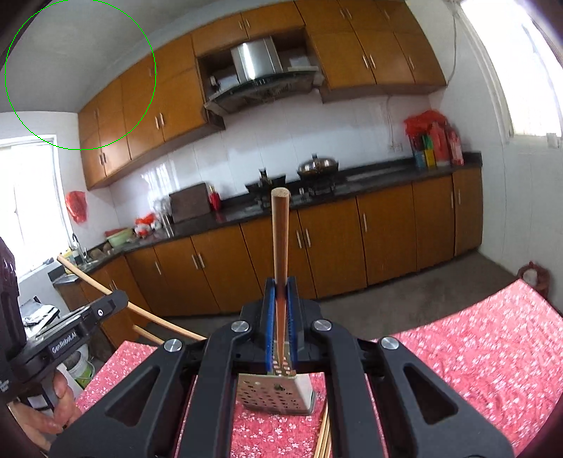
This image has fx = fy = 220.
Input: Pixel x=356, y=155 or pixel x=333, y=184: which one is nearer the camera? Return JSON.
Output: {"result": "pixel x=333, y=184"}
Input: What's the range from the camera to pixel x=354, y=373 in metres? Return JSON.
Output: {"result_m": 0.05}
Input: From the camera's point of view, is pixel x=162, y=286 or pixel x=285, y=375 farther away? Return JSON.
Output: {"result": "pixel x=162, y=286"}
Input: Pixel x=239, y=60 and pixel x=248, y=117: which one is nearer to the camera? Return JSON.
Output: {"result": "pixel x=239, y=60"}
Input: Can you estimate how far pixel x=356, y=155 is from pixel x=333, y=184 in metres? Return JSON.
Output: {"result_m": 0.47}
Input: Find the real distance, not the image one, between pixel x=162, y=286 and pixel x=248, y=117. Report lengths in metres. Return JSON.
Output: {"result_m": 1.57}
